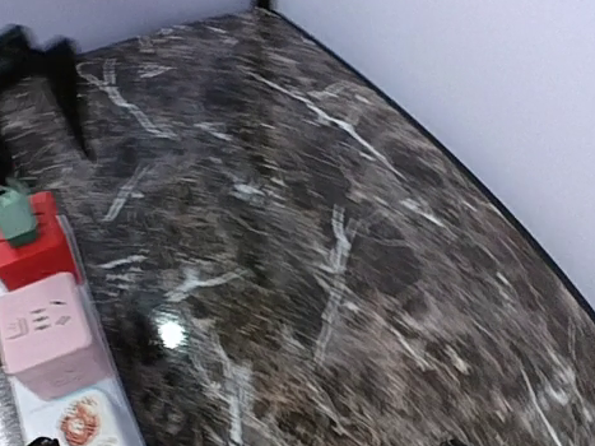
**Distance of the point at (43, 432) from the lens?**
24.0cm

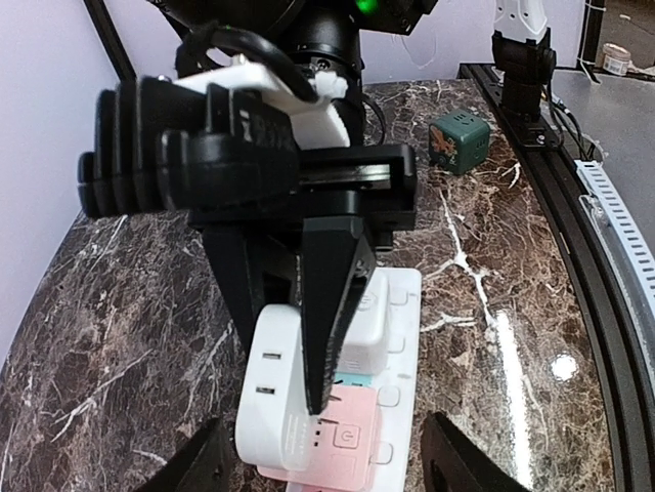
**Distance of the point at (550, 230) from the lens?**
32.5cm

